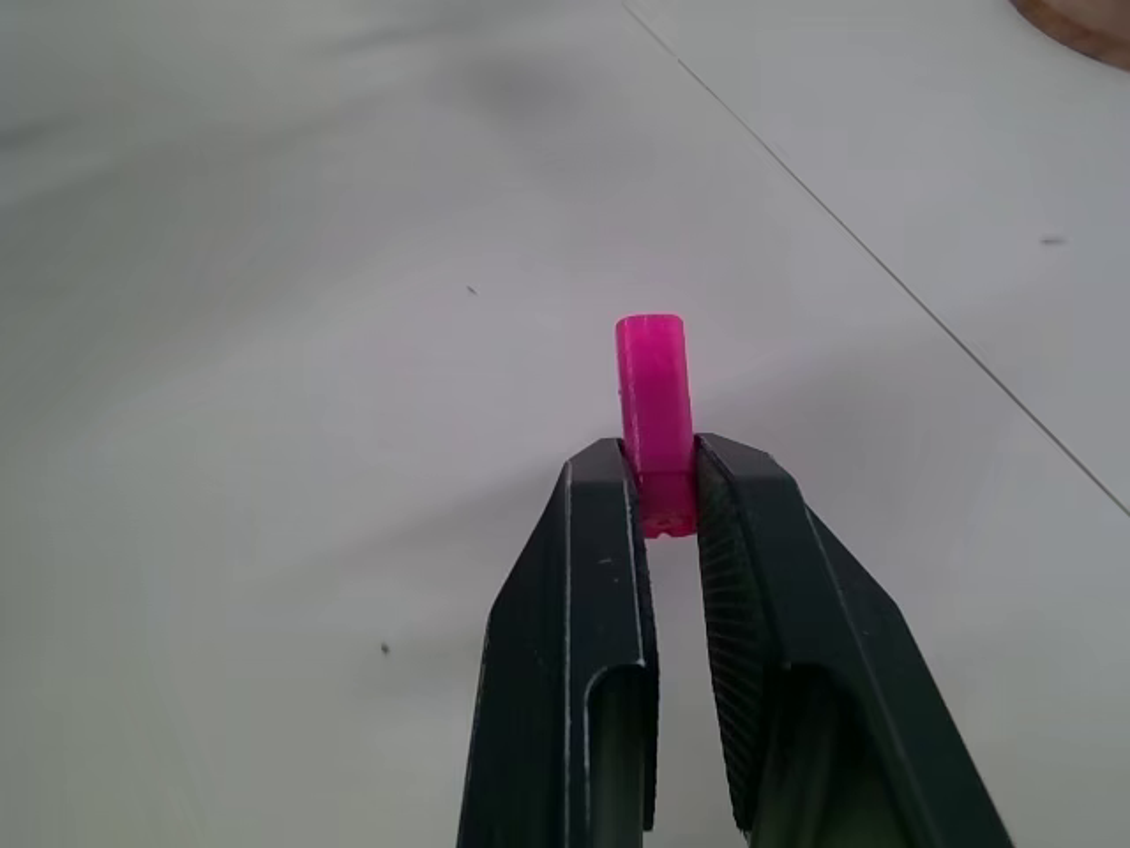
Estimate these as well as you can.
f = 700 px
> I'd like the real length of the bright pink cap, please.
1.2 inches.
